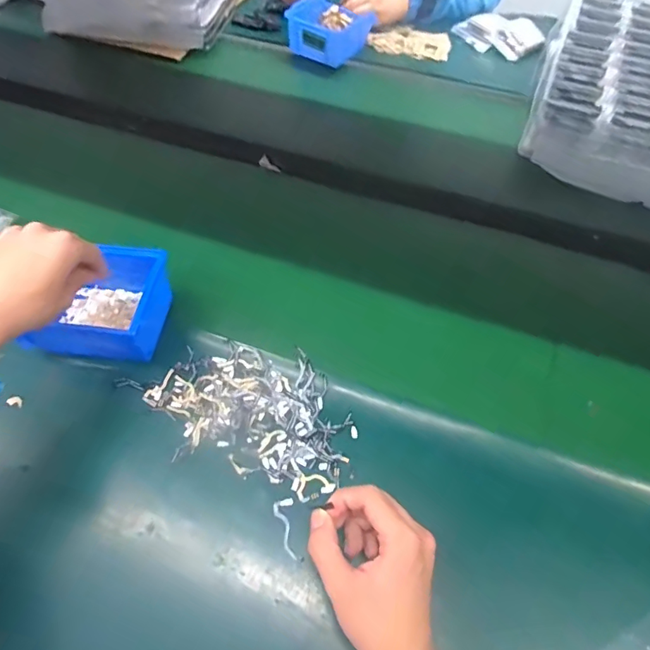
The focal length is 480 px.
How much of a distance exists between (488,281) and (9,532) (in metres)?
0.548

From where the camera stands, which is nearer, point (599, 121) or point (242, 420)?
point (242, 420)

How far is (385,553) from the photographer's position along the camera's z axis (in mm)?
335

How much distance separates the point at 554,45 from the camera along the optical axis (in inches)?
31.59

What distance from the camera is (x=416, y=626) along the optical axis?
328mm

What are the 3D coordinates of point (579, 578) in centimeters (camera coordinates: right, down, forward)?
(21.0, 20.9, 39.2)

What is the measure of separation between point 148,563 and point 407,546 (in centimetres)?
22.6

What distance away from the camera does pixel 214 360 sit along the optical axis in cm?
50.4

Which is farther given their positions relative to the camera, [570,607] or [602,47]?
[602,47]

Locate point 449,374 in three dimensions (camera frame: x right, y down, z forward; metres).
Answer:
(0.147, 0.058, 0.560)

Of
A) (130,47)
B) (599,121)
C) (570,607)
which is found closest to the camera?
(570,607)

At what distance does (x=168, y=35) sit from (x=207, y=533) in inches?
33.54

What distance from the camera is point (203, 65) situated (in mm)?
890

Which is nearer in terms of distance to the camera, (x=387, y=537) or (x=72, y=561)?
(x=387, y=537)

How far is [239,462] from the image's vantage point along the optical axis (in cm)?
45.1

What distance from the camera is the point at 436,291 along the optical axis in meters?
0.583

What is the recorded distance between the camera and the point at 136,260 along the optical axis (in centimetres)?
54.4

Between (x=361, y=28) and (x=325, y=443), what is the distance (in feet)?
2.564

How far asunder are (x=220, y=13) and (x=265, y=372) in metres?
0.759

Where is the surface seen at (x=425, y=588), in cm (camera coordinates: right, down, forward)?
(7.2, 18.8, 33.8)

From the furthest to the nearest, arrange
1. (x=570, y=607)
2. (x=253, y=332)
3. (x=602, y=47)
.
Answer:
(x=602, y=47) → (x=253, y=332) → (x=570, y=607)

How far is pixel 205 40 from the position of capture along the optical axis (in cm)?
86.6

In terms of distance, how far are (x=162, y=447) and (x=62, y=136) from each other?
27.38 inches
